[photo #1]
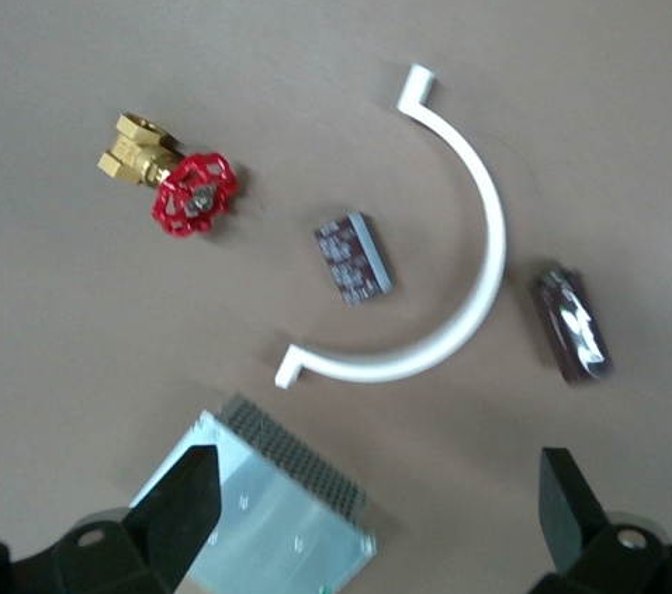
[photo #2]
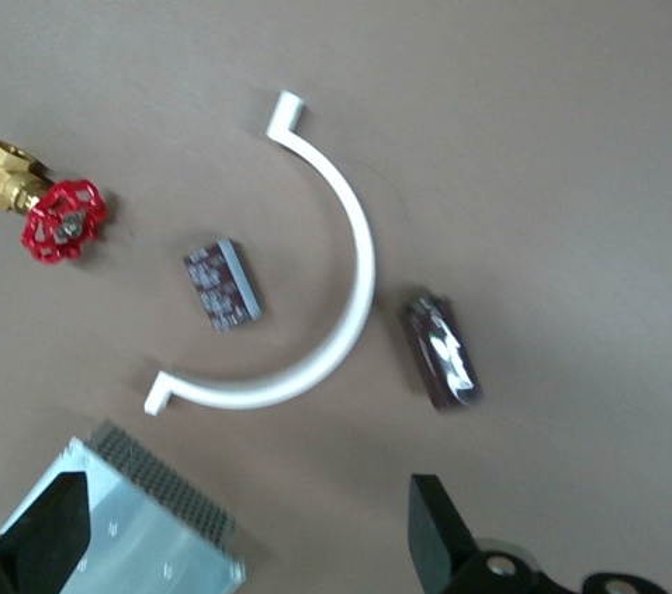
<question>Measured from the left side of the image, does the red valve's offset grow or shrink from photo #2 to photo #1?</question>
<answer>grow</answer>
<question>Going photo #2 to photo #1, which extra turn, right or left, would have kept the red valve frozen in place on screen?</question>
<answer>right</answer>
